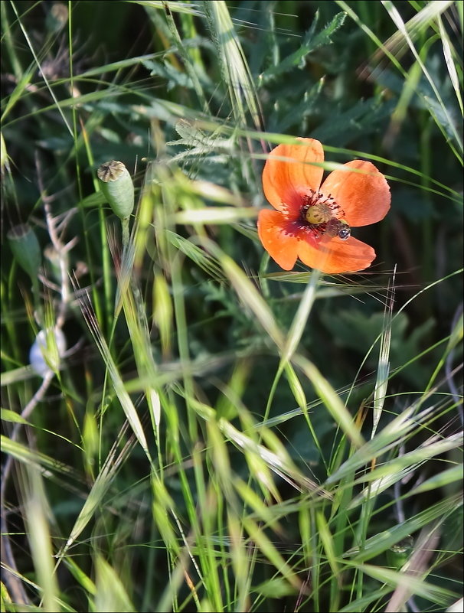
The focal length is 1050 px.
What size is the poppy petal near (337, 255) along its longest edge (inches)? 0.9 inches.
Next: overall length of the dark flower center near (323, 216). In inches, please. 0.8 inches.
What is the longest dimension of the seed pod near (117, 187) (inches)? 0.6 inches.
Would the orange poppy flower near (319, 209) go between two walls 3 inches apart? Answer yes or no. Yes.
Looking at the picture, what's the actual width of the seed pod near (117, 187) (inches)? 0.3 inches.
